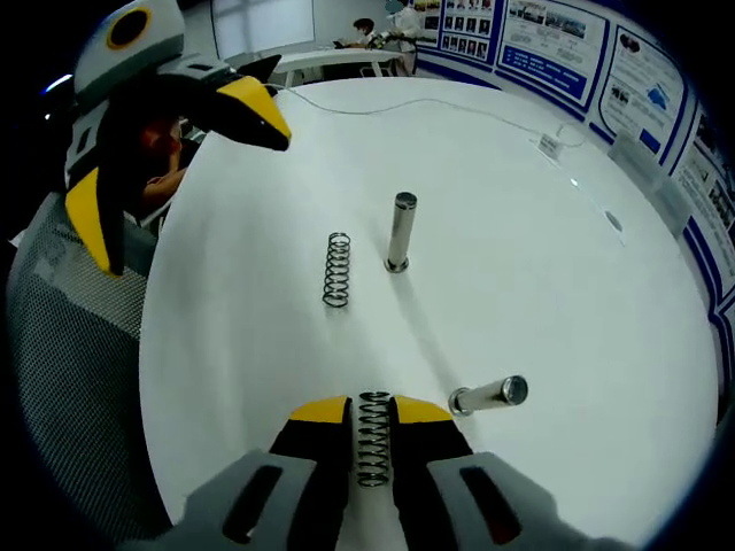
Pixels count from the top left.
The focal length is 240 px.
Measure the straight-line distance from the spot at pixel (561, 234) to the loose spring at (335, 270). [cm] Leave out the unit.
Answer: 22.7
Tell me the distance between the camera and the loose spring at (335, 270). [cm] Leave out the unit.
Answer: 16.1
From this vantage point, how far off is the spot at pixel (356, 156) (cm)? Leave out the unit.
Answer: 24.1
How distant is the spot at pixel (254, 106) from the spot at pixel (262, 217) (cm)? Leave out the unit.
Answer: 13.0
